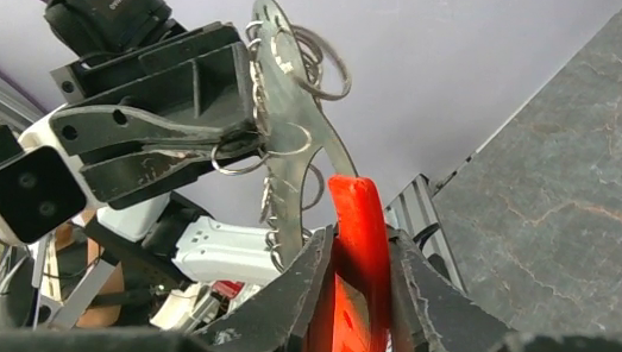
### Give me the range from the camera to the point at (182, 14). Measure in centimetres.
roughly 72.3 centimetres

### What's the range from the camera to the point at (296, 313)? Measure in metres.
roughly 0.088 metres

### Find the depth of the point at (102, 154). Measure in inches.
roughly 10.5 inches

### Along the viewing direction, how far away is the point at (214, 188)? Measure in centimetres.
roughly 83.4 centimetres

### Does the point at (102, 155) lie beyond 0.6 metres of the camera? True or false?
false

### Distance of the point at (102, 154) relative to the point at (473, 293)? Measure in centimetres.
roughly 39.3 centimetres

